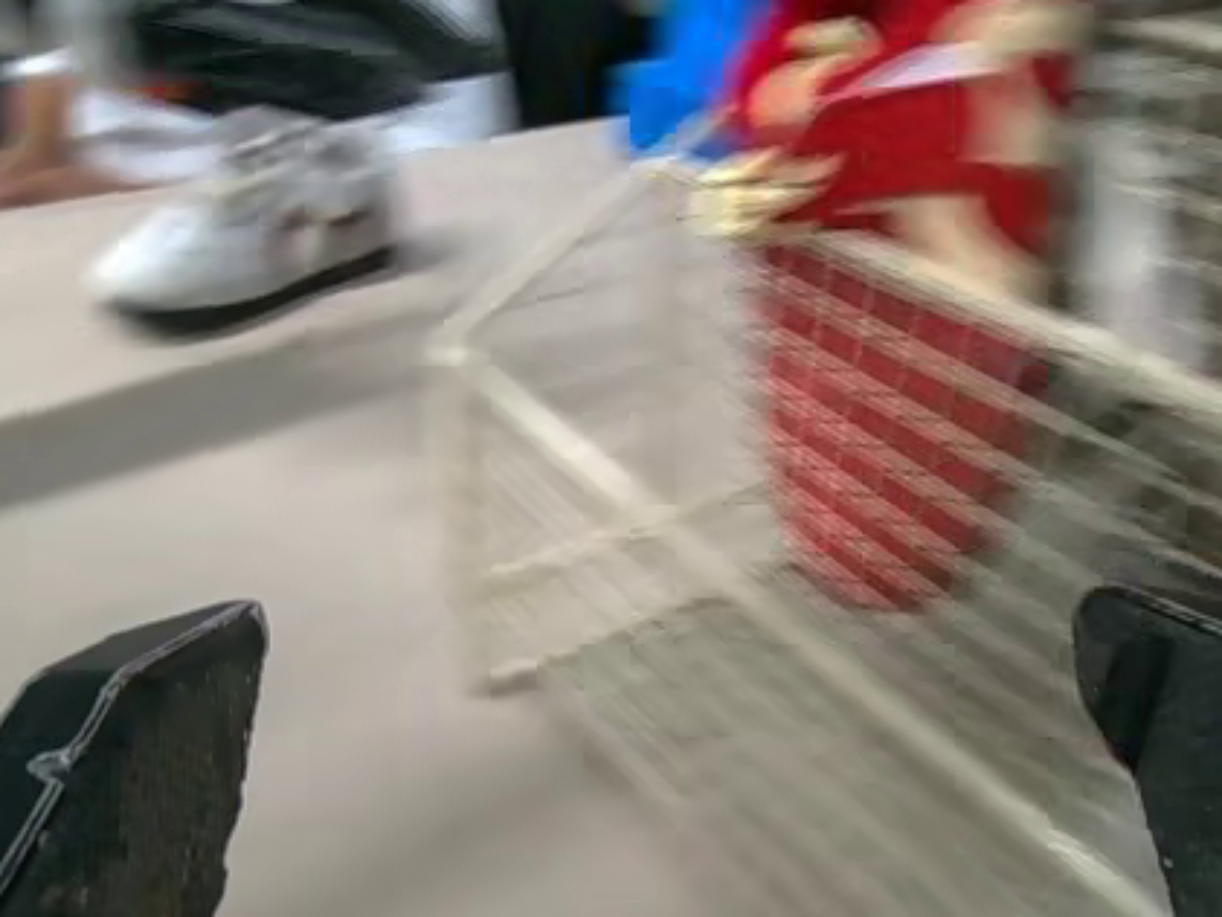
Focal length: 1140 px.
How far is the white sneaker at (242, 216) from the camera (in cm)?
51.7
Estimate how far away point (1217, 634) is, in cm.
8.1
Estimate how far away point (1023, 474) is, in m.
0.23
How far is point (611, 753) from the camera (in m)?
0.30
